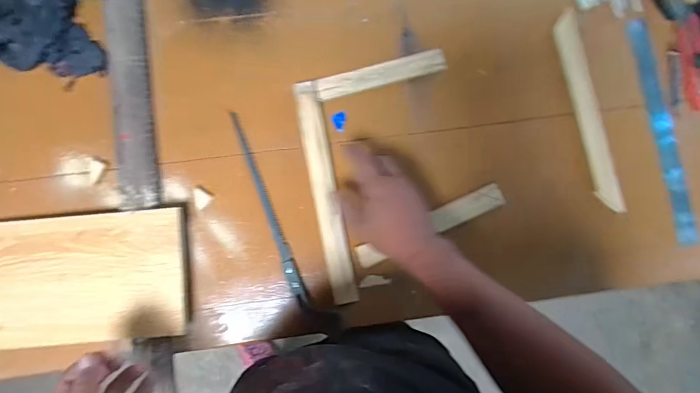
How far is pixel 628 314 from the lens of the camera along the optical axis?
135.5cm

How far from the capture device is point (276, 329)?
1.767 ft

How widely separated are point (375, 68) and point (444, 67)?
0.09m

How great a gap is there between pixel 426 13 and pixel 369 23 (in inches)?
3.16

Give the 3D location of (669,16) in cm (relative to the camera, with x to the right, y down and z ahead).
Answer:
(45.9, -25.9, 59.6)

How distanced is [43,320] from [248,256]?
256 millimetres

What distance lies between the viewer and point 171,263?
19.90 inches

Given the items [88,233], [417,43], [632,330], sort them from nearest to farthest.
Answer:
[88,233] < [417,43] < [632,330]

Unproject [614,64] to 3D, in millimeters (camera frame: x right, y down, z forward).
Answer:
(379, -190, 595)

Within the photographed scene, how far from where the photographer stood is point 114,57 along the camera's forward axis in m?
0.54

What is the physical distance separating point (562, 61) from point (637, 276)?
306 millimetres

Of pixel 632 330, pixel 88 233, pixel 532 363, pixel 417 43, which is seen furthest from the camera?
pixel 632 330

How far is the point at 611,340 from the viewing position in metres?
1.35

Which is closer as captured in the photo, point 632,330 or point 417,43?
point 417,43

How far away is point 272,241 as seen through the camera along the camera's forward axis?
542mm

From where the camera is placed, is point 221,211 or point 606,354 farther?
point 606,354

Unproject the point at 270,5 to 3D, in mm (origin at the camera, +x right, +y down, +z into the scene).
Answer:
(-112, -268, 578)

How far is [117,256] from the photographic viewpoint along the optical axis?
50.3cm

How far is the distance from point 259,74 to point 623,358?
4.799 feet

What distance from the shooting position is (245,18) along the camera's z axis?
1.887 ft

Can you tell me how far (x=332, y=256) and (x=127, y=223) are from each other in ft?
0.86

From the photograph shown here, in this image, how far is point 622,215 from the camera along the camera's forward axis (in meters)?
0.56

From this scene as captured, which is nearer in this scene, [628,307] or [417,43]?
[417,43]
